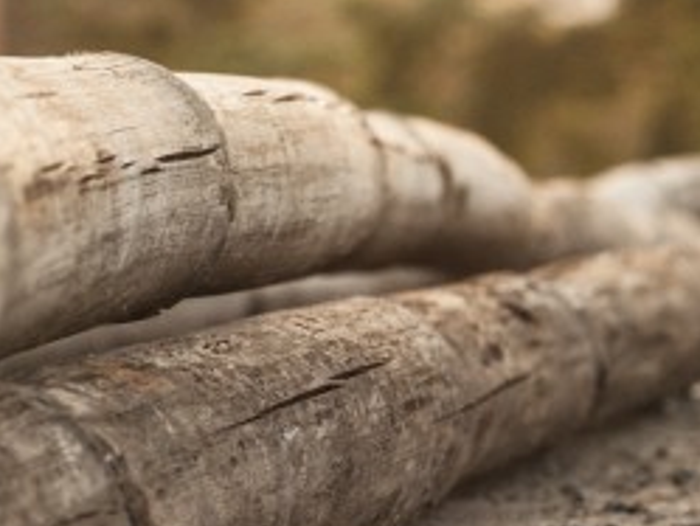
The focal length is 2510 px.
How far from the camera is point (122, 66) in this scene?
356 cm

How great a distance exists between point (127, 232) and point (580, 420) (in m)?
2.16

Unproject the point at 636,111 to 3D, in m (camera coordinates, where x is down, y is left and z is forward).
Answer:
(-1.50, -2.83, 25.02)

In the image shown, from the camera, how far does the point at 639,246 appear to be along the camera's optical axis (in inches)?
258

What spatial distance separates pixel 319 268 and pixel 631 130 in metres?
20.8

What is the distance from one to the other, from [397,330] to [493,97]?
1978 centimetres

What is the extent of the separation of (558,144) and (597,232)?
17948mm

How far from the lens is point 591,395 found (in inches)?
206

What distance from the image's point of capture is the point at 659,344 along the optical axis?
224 inches

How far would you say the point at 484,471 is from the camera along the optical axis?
4651 mm

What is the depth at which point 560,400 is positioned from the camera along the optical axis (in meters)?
4.97

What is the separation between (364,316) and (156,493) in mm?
1157

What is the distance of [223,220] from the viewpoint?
3701 mm

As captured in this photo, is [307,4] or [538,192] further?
[307,4]

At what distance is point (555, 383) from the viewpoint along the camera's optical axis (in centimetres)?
490

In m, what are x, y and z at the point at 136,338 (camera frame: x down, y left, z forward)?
(0.12, 0.35, 4.11)

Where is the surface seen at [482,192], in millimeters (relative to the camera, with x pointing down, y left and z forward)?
(-149, -280, 5358)

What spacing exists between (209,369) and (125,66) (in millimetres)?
450

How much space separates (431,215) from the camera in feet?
16.4
